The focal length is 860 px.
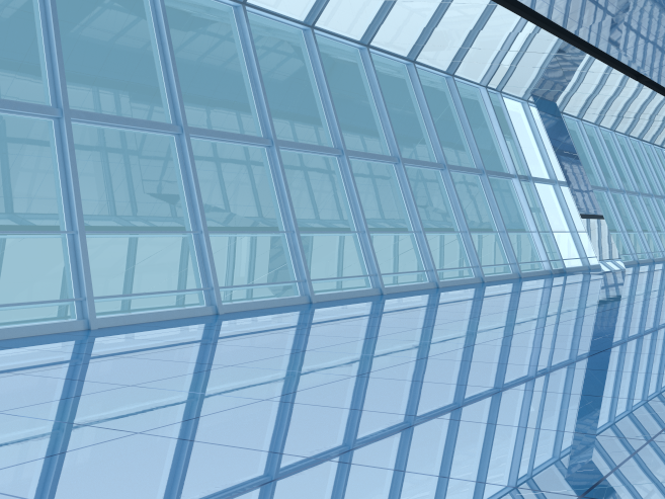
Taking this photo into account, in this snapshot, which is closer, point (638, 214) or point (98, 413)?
point (98, 413)

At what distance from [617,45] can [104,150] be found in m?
41.2

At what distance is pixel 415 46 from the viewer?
15.5m

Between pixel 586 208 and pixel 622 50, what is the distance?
351 inches

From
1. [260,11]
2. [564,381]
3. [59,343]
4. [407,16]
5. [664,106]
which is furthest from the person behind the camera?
[664,106]

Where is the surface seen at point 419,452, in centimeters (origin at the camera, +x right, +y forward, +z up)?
(35, 393, -77)

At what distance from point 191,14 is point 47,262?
16.3 meters

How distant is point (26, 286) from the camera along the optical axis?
5235 cm

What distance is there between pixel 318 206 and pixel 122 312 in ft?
46.3

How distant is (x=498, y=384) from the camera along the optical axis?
5614 mm

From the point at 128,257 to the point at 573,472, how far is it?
47.0 meters

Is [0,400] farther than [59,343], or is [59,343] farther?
[59,343]

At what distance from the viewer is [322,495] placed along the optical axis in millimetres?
3337

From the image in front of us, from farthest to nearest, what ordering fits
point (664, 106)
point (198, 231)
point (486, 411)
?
1. point (664, 106)
2. point (198, 231)
3. point (486, 411)

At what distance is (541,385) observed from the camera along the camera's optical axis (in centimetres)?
556

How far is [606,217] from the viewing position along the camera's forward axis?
46512 millimetres

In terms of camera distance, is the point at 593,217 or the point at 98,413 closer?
the point at 98,413

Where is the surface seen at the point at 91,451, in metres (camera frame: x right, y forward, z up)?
(-1.00, 4.01, -0.79)

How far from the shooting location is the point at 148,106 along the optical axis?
48967mm

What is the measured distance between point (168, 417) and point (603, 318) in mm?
6253

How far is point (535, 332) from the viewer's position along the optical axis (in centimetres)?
847

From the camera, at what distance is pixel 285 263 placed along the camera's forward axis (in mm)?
42347

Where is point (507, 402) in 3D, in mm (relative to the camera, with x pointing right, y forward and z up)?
(915, 5023, -746)
